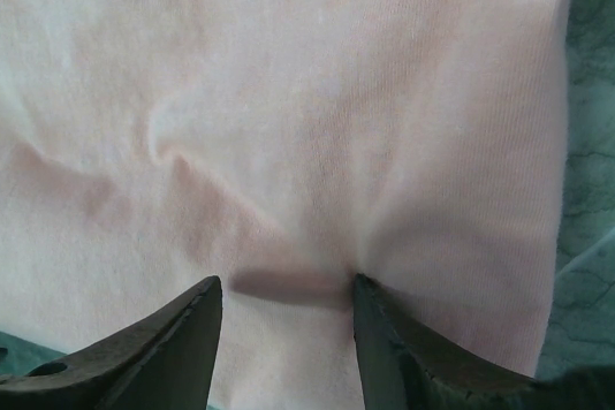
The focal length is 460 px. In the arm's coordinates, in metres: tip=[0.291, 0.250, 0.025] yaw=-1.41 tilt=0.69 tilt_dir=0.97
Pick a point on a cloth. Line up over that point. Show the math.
Cloth: at (285, 128)
Going straight down, the gripper lands at: (291, 284)
Error right in the picture ≈ -0.003 m
Error up in the picture ≈ 0.052 m
Picture right, in the arm's axes = (cos(yaw), sin(yaw)) = (cos(-1.41), sin(-1.41)) = (0.160, -0.987)
Picture up, in the arm's axes = (-sin(yaw), cos(yaw)) = (0.987, 0.160)
Move = error right × picture right + error up × picture up = -0.003 × (0.160, -0.987) + 0.052 × (0.987, 0.160) = (0.051, 0.011) m
Target = tip + move = (0.291, 0.250) + (0.051, 0.011) = (0.342, 0.261) m
Length of the move = √(0.051² + 0.011²) = 0.052 m
Already lined up (within 0.02 m)? 0.052 ≥ 0.02, so no
